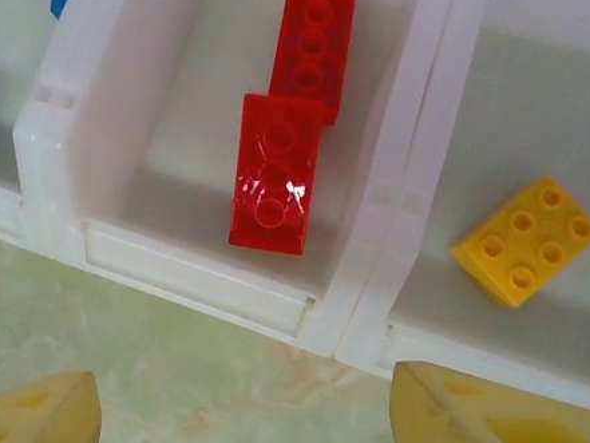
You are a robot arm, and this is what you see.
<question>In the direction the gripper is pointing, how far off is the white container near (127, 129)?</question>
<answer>5.8 inches</answer>
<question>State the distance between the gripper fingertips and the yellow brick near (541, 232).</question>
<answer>6.7 inches</answer>
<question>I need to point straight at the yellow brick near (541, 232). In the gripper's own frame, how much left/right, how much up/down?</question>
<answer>4.8 inches to the right and 1.3 inches down</answer>
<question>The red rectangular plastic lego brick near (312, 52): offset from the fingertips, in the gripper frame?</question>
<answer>1.3 inches to the right, 1.1 inches up and 6.7 inches forward</answer>
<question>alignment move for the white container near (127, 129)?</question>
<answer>1.9 inches to the left and 0.0 inches up</answer>
